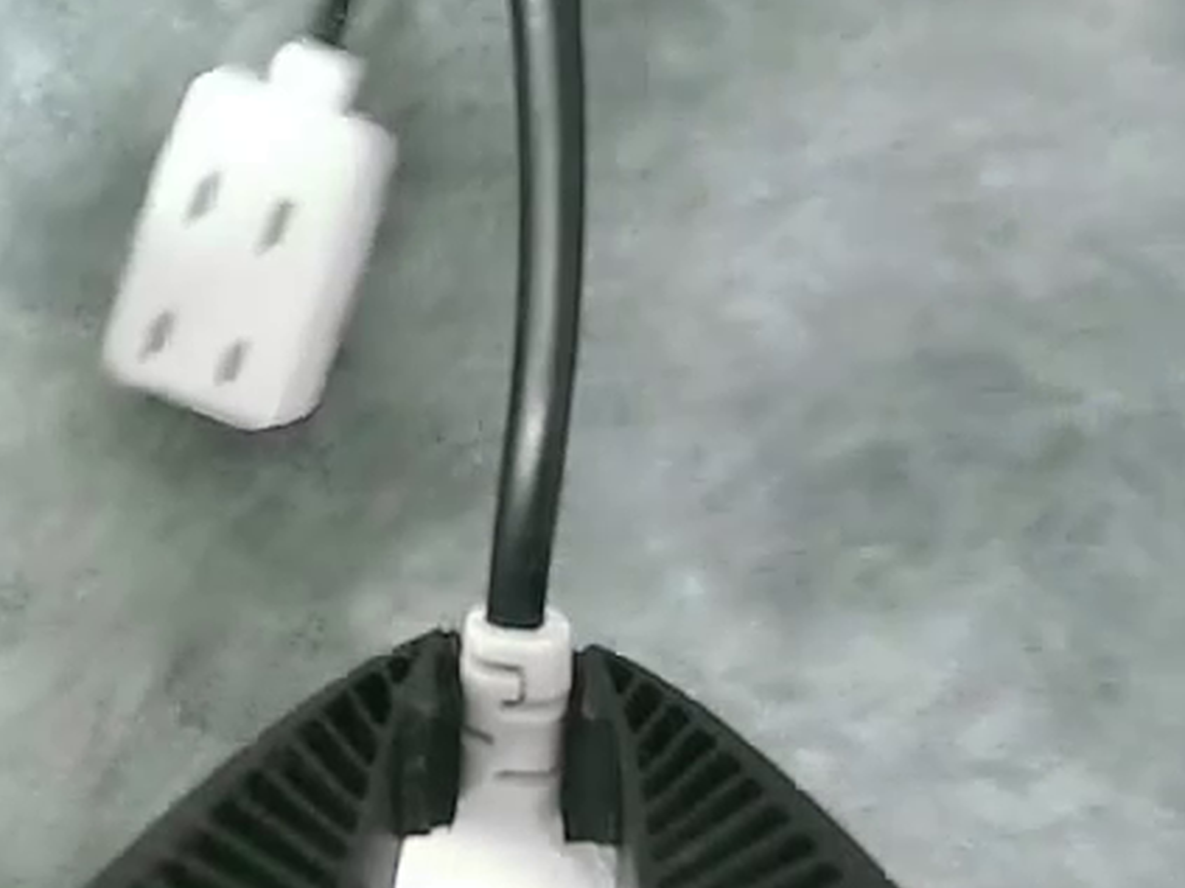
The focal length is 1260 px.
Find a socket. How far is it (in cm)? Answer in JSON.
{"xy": [253, 253], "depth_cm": 19.1}
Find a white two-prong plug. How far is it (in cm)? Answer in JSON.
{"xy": [502, 855], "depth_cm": 12.8}
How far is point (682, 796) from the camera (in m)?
0.11
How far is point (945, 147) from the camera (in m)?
0.20
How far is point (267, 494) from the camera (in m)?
0.22
